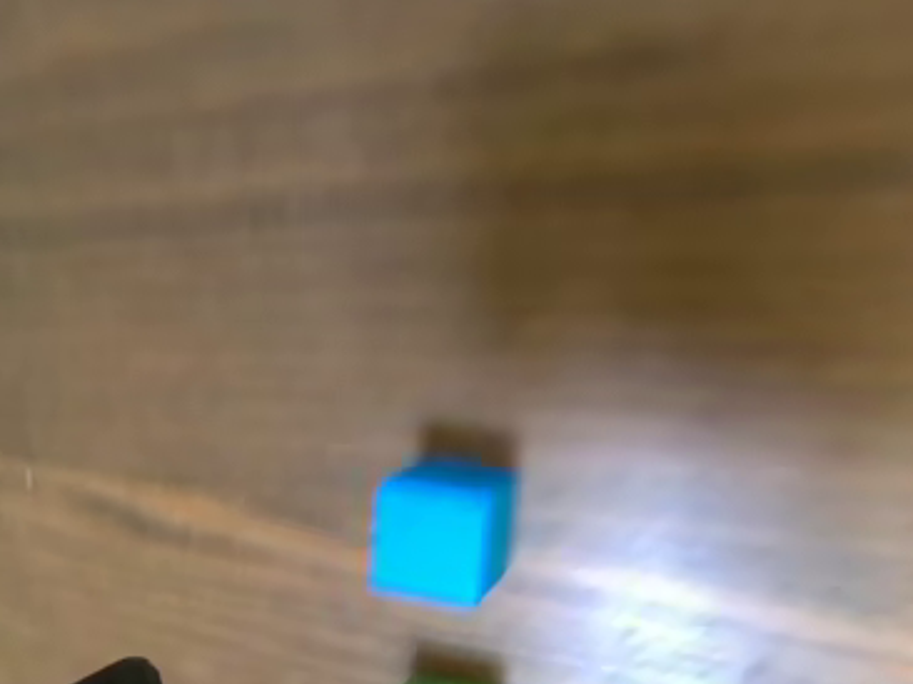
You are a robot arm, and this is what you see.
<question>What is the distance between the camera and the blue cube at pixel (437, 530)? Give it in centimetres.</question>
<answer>around 18.5 centimetres</answer>
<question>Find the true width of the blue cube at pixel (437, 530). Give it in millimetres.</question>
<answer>around 31 millimetres</answer>
